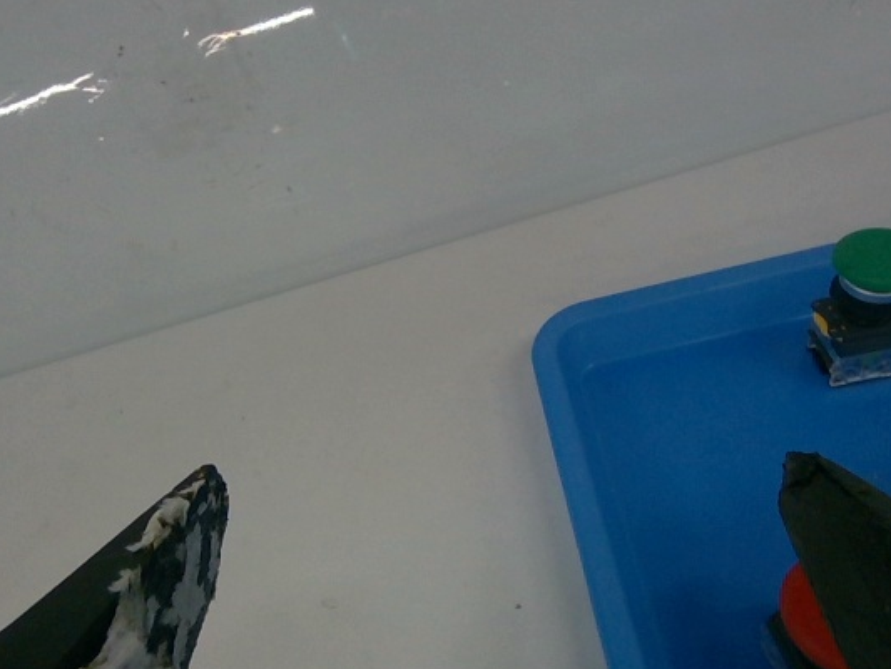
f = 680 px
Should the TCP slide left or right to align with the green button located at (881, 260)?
right
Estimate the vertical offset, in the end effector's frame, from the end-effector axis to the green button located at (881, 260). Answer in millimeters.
down: 50 mm
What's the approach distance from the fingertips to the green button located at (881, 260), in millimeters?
192 mm
